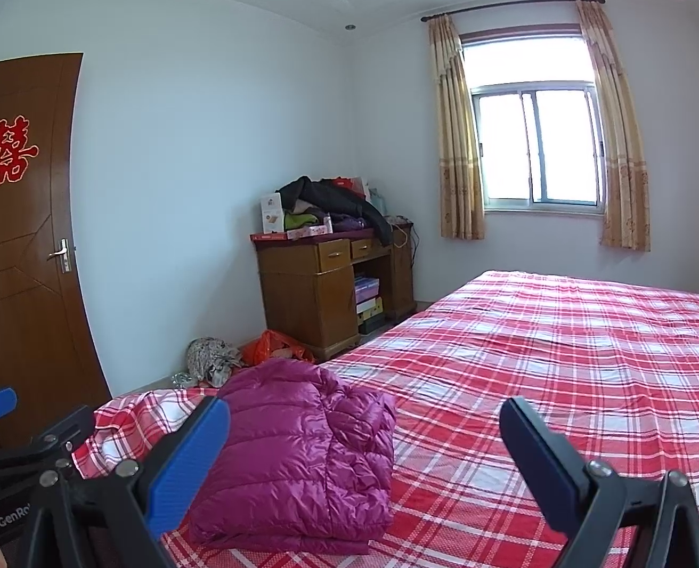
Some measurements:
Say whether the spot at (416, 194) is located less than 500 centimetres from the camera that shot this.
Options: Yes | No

Yes

